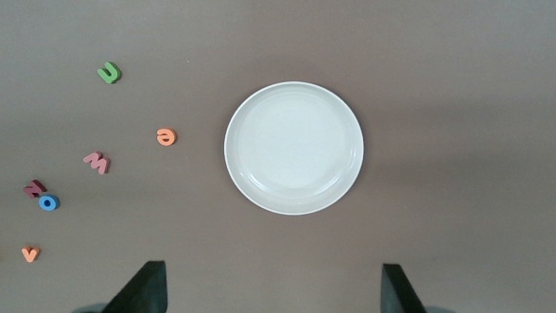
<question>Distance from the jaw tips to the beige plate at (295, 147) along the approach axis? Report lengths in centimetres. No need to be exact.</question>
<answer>38</answer>
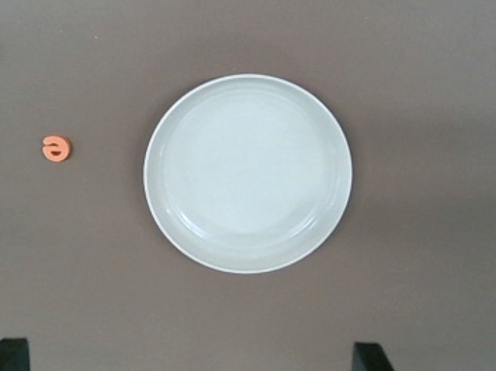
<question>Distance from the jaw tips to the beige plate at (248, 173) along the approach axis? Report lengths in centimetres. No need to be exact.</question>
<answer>38</answer>
